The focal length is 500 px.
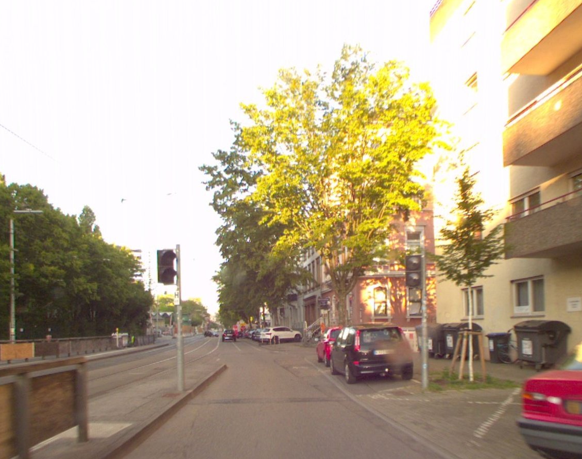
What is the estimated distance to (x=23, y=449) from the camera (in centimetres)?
435

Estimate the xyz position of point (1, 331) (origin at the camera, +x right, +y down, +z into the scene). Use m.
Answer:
(-24.64, 8.44, 40.82)

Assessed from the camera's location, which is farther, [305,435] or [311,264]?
[311,264]

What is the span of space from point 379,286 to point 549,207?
19.8 meters

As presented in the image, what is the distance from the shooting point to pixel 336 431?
6858mm

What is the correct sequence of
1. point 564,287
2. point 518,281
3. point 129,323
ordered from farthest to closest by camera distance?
point 129,323 → point 518,281 → point 564,287

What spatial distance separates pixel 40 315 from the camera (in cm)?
4468

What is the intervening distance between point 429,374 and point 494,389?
3.41m

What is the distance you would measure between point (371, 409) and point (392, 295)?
26.9 metres

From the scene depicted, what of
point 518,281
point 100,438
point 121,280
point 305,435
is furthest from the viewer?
point 121,280

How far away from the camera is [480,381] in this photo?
11787 mm

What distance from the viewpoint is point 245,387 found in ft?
40.7

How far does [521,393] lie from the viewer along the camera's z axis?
4693 millimetres

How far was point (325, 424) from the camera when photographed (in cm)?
741

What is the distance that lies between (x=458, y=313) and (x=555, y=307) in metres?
6.21

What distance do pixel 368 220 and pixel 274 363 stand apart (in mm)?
8781

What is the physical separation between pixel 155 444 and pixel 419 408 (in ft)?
15.6

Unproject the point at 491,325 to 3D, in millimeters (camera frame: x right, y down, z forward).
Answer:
(7425, 3577, 18510)

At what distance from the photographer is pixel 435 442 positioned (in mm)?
6087

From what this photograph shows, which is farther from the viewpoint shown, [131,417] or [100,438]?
[131,417]

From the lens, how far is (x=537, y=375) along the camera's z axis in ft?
14.9

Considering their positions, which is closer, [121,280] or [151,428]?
[151,428]

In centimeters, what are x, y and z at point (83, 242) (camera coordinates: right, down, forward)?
(-2098, 132, 5025)
